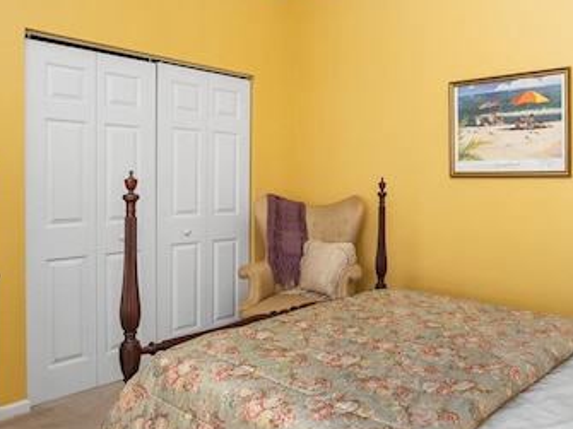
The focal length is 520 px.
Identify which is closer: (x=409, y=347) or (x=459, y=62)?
(x=409, y=347)

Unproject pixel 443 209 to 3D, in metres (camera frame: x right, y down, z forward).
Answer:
(1.08, -0.03, 3.43)

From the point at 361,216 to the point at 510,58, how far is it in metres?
1.51

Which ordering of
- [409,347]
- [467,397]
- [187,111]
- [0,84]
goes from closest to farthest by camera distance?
[467,397] < [409,347] < [0,84] < [187,111]

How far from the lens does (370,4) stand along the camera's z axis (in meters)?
3.80

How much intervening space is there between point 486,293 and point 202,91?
246cm

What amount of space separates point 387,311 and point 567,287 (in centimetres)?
125

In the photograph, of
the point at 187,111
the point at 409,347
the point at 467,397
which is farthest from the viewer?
the point at 187,111

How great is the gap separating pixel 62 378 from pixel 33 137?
142 cm

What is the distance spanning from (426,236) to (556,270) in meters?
0.92

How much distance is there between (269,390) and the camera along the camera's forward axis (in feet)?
4.95

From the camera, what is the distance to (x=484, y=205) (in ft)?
10.5

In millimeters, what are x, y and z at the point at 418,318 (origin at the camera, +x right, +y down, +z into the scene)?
(587, 458, 2252)

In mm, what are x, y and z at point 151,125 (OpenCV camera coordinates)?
(-880, -606, 3656)

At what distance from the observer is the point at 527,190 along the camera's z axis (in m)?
2.99

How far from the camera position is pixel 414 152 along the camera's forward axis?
11.7ft

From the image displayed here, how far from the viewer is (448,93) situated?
10.9ft

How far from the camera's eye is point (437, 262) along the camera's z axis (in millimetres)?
3491

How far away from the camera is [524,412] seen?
1.37 m

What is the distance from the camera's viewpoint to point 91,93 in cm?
340

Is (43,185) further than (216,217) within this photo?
No

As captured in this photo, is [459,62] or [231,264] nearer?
[459,62]

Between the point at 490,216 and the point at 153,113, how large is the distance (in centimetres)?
235
